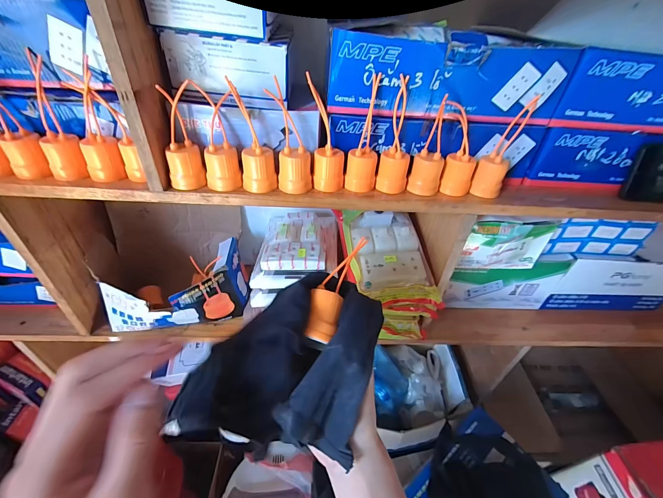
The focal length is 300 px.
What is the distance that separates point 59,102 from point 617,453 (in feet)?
3.225

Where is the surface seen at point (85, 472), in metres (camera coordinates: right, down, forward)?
(-0.138, 0.125, 0.166)

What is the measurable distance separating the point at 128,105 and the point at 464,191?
0.407 metres

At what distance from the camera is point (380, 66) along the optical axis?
0.329 meters

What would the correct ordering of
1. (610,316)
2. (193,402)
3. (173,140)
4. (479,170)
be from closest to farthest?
(193,402)
(173,140)
(479,170)
(610,316)

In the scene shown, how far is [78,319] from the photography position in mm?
510

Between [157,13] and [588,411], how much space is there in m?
1.221

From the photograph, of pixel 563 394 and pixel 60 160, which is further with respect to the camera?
pixel 563 394

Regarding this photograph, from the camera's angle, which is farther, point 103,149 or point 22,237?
point 22,237

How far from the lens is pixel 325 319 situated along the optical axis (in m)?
0.254

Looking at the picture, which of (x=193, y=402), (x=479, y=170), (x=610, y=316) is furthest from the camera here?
(x=610, y=316)

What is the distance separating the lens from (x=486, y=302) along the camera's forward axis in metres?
0.631

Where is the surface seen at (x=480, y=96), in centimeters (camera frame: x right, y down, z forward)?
(18.1, -18.4, 35.8)

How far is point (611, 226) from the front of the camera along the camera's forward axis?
0.532 meters

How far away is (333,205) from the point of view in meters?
0.379

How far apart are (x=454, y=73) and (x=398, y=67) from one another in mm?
64

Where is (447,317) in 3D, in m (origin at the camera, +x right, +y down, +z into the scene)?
(0.250, 0.147, 0.636)

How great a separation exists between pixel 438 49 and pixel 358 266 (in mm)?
302

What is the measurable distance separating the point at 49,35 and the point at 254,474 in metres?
0.881

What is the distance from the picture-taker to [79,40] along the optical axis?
31.4cm

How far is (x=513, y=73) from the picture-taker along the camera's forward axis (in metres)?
0.341

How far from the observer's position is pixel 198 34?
326 millimetres

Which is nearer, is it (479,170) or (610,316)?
(479,170)
